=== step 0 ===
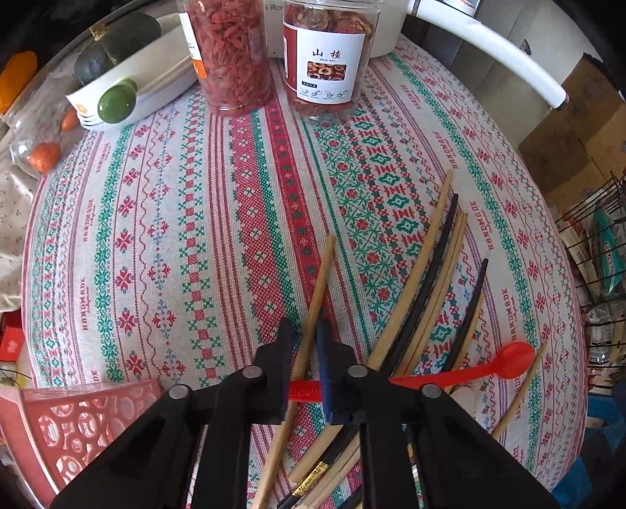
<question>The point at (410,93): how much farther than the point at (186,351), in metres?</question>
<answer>0.060 metres.</answer>
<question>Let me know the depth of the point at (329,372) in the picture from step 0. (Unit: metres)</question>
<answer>0.081 metres.</answer>
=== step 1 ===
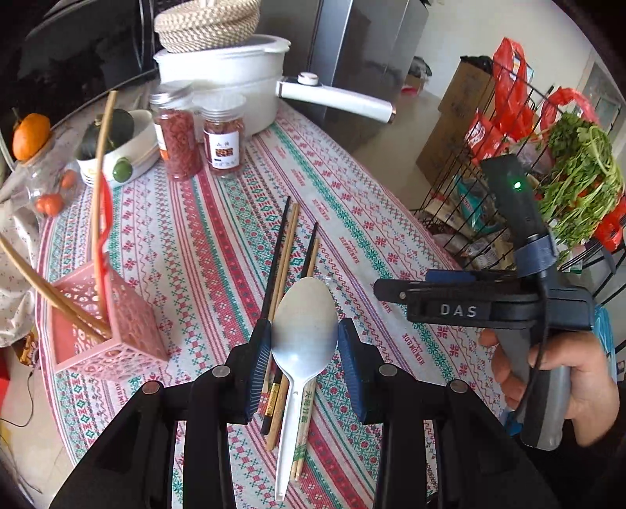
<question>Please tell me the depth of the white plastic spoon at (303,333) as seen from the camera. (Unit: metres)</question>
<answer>0.115 metres.</answer>
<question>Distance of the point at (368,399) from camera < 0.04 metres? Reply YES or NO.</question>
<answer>NO.</answer>
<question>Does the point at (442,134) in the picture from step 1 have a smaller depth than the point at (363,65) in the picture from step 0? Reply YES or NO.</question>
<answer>NO.</answer>
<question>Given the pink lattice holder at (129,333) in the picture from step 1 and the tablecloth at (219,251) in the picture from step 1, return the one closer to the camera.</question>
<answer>The pink lattice holder.</answer>
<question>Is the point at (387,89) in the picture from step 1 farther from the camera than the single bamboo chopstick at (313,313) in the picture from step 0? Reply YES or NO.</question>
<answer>YES.</answer>
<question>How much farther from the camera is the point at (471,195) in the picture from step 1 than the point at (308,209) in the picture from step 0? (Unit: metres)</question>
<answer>0.186 metres.</answer>
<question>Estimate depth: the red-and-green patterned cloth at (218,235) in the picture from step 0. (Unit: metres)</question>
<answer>0.139 metres.</answer>
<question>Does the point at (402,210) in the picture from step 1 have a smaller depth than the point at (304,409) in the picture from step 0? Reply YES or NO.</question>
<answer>NO.</answer>
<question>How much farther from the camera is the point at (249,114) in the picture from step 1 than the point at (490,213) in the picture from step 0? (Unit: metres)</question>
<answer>0.183 metres.</answer>
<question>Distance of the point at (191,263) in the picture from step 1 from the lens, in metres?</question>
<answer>0.255 metres.</answer>
